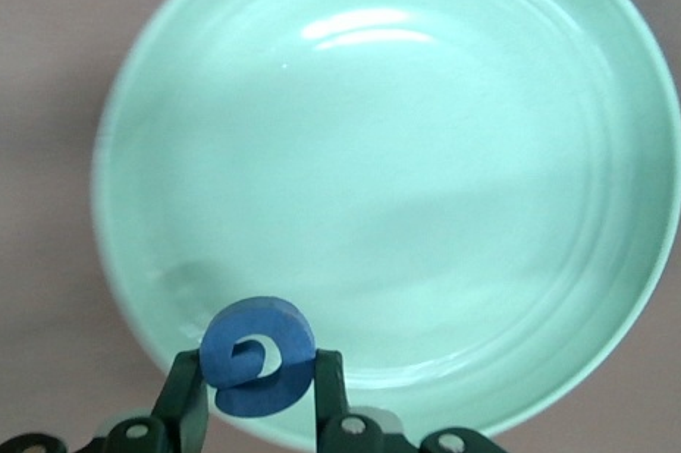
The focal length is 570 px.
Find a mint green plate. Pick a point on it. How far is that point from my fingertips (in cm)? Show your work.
Where the fingertips would meet: at (257, 381), depth ≈ 16.4 cm
Mint green plate: at (395, 120), depth ≈ 20.6 cm
Ahead = object depth - fingertip depth = 20.6 - 16.4 = 4.2 cm
Right of the fingertips ≈ 4.7 cm
Down from the fingertips ≈ -8.0 cm
Distance = √(ahead² + right² + down²) = √(4.2² + 4.7² + (-8.0)²) = 10.2 cm
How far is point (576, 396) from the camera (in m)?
0.24
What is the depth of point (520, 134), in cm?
20.7
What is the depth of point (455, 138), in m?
0.21
